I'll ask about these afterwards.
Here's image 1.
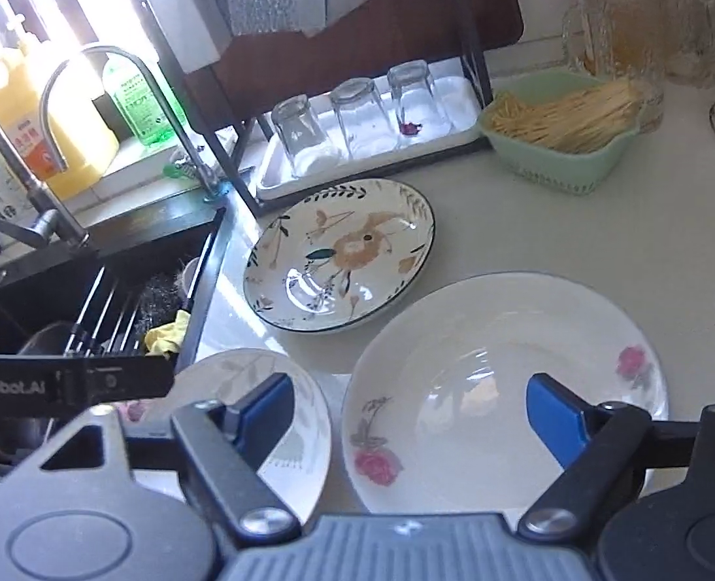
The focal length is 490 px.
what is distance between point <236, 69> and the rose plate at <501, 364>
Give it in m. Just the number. 0.430
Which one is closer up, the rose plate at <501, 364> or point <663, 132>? rose plate at <501, 364>
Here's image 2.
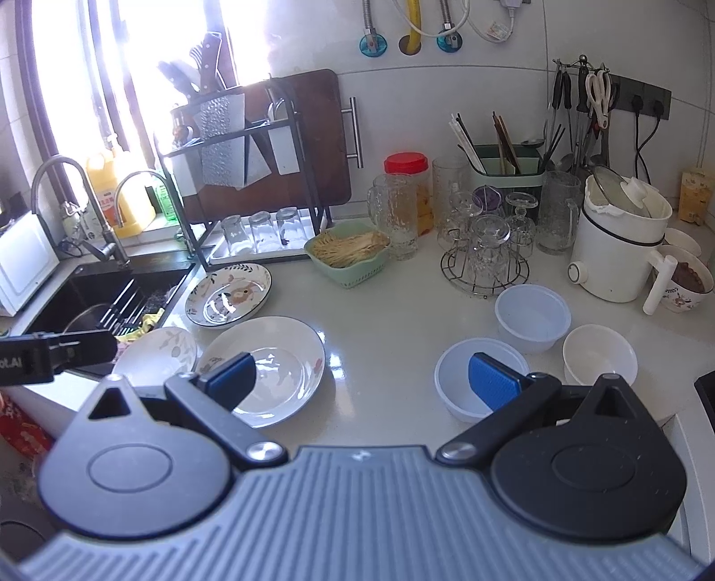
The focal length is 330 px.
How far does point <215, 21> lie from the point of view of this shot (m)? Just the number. 0.523
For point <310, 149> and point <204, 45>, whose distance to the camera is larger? point <310, 149>
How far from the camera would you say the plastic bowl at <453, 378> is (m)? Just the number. 0.398
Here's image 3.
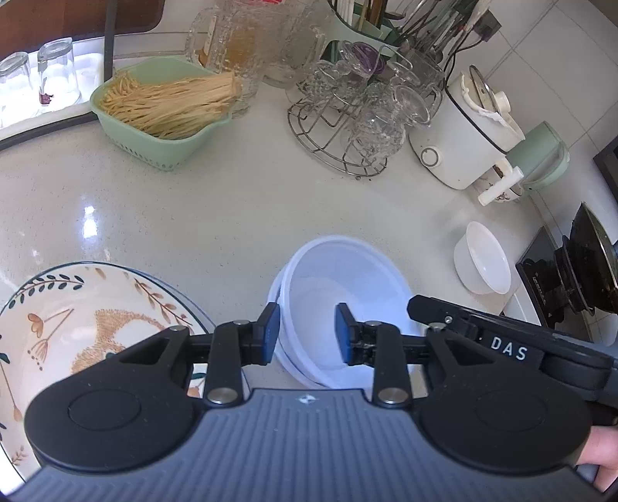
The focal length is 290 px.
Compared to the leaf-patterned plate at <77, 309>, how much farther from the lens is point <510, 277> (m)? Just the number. 0.217
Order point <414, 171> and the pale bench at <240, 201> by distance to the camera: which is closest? pale bench at <240, 201>
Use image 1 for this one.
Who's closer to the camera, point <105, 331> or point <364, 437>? point <364, 437>
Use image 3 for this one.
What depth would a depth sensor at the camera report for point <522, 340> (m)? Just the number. 0.098
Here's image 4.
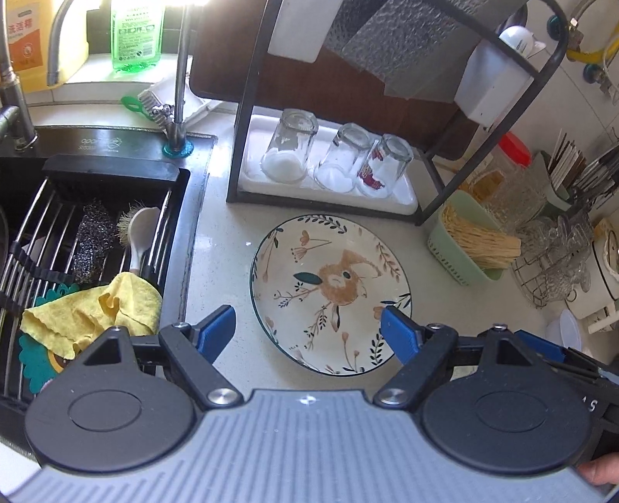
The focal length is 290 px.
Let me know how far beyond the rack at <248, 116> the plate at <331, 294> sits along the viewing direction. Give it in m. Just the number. 0.074
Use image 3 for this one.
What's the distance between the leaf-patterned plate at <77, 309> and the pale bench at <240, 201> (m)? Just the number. 0.186
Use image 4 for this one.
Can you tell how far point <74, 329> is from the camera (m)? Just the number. 0.257
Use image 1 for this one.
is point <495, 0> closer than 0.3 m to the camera nope
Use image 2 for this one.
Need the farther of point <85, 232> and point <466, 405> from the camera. point <85, 232>
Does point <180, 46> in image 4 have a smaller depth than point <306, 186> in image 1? yep
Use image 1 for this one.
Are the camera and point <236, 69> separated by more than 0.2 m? yep
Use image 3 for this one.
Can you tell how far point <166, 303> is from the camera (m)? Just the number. 0.164
